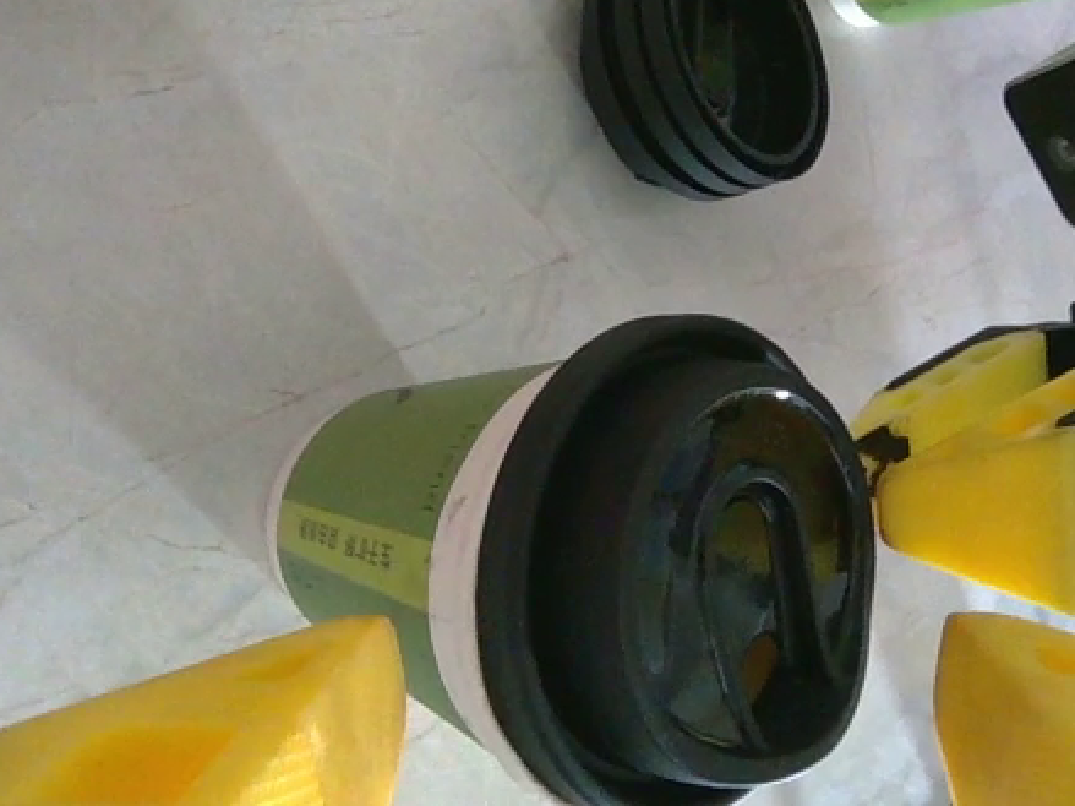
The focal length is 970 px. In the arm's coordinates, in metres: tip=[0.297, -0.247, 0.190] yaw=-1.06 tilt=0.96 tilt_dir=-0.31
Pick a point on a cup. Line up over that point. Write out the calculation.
Cup: at (610, 545)
Where the gripper would land: (104, 543)
Error right in the image ≈ 0.028 m
Error up in the image ≈ 0.006 m
Image right, in the arm's axes = (cos(yaw), sin(yaw)) = (cos(-1.06), sin(-1.06)) = (0.489, -0.872)
Image up, in the arm's axes = (-sin(yaw), cos(yaw)) = (0.872, 0.489)
Move = error right * image right + error up * image up = 0.028 * (0.489, -0.872) + 0.006 * (0.872, 0.489) = (0.019, -0.021) m
Goal = tip + move = (0.297, -0.247) + (0.019, -0.021) = (0.316, -0.268) m
Length of the move = sqrt(0.019^2 + (-0.021)^2) = 0.028 m
Already lined up (within 0.02 m)? 0.028 >= 0.02, so no
